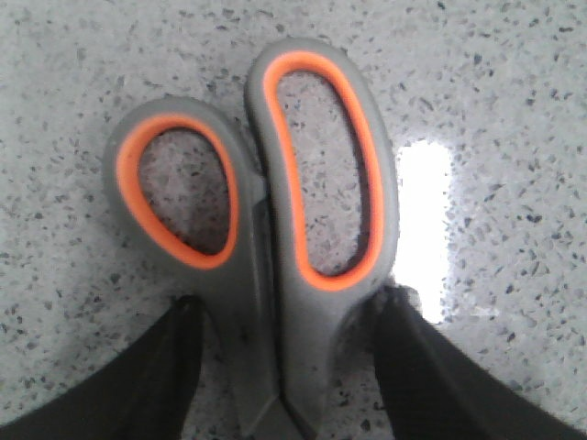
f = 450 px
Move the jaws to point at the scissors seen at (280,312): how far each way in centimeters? Left: 0.3 centimetres; up: 0.2 centimetres
